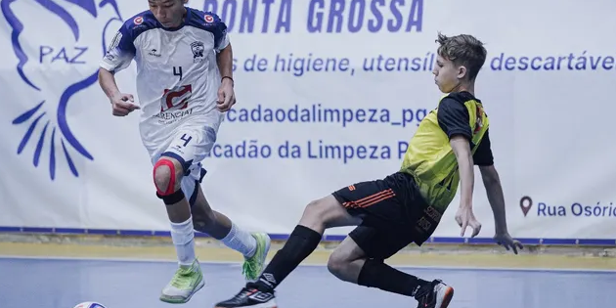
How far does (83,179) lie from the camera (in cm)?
2183

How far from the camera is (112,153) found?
21792mm

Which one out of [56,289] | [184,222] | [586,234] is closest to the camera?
[184,222]

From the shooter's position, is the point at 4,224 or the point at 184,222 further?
the point at 4,224

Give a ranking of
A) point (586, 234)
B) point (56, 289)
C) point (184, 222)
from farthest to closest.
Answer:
point (586, 234) → point (56, 289) → point (184, 222)

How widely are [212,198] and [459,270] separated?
316 cm

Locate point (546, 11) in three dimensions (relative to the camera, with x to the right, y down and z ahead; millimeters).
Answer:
(2052, -1230, 20357)

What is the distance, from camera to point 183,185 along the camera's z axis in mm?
13982

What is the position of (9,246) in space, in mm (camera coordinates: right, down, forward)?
(-2776, 863, 21990)

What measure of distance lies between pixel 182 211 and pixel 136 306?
4.84 ft

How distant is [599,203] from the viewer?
20036 millimetres

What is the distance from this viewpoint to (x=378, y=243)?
12.4 m

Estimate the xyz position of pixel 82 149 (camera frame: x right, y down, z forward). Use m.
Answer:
(-2.09, -0.05, 21.89)

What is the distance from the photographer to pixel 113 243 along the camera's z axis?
22.0 meters

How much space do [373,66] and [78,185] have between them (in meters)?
3.05

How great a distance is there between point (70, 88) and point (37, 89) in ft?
1.14

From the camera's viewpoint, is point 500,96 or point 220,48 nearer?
point 220,48

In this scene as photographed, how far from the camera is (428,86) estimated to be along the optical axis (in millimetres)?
20695

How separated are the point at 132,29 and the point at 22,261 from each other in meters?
6.70

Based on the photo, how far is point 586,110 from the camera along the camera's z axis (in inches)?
794

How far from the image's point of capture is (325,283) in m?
17.6

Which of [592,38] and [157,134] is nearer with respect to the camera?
[157,134]

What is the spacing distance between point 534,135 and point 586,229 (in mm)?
943
